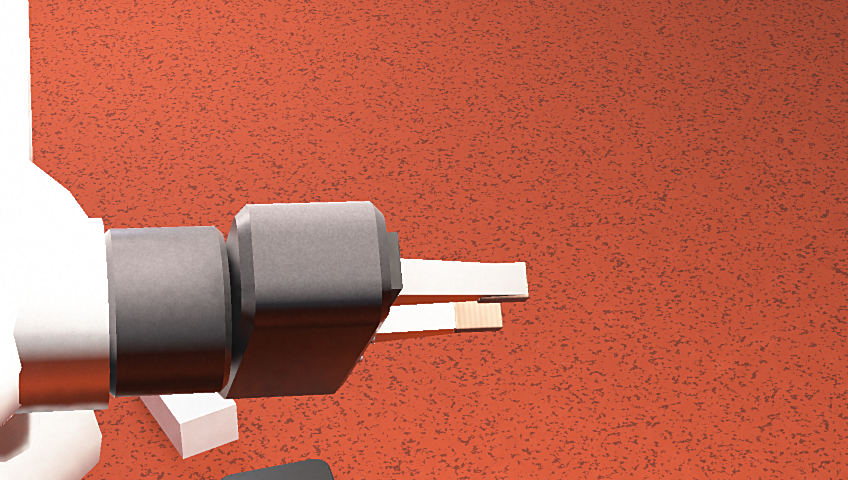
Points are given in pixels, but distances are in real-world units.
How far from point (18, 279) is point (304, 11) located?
3.604 feet

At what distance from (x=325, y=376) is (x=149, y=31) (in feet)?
3.35

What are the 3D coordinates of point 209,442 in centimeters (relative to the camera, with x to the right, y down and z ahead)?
(-14.7, 13.9, 132.6)

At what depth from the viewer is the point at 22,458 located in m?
1.10

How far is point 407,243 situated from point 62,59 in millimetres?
433

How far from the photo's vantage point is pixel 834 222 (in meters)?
1.55

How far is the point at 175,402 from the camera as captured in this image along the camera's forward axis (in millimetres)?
1322

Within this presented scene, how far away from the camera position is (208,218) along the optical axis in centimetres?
155.9

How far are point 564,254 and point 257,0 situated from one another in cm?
50.1

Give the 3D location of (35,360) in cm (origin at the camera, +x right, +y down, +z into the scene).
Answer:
(-15.6, 4.8, 77.3)

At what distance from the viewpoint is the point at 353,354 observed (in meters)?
0.81

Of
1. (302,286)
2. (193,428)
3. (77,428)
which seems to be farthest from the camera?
(193,428)

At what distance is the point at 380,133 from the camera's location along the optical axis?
1.66m

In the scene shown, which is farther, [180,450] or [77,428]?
[180,450]

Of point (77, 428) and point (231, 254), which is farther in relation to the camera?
point (77, 428)

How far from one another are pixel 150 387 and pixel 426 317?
13.4 cm

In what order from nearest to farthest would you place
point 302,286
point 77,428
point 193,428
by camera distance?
point 302,286 < point 77,428 < point 193,428

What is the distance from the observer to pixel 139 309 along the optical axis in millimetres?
782

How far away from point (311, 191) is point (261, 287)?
84.2cm

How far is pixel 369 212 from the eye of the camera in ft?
2.53

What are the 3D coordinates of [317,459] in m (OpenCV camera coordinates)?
(-0.072, 0.149, 1.309)

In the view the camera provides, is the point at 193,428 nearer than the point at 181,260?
No

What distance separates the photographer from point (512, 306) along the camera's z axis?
4.796 feet
